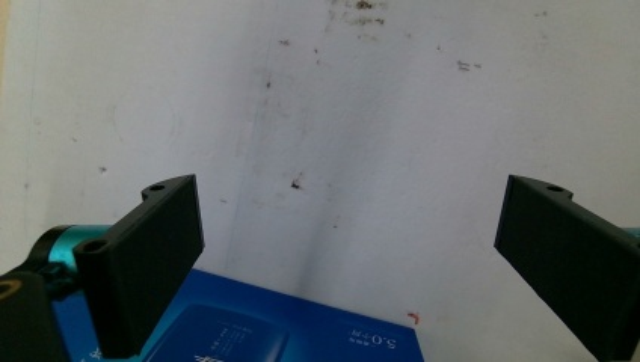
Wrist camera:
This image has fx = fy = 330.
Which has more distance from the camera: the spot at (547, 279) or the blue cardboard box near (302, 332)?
I'd go with the blue cardboard box near (302, 332).

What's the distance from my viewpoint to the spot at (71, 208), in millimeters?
Somewhere near 265 millimeters.

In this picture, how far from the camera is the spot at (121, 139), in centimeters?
Its depth is about 25.3 centimeters.

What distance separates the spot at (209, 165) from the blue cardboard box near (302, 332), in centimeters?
It's about 13.8 centimeters.

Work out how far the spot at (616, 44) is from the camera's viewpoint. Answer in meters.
Roughly 0.215 meters.

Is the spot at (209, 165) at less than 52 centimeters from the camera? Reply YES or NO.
YES.

